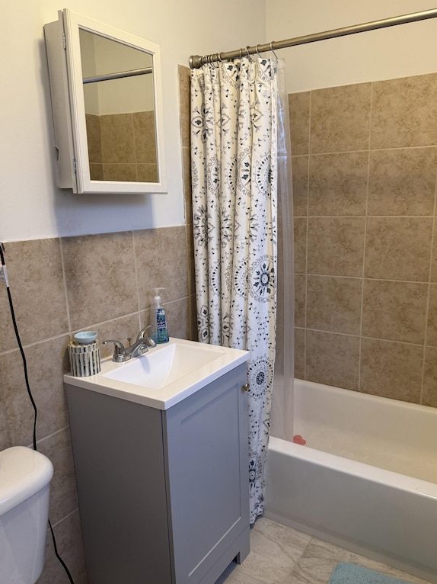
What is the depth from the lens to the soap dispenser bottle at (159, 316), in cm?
181.5
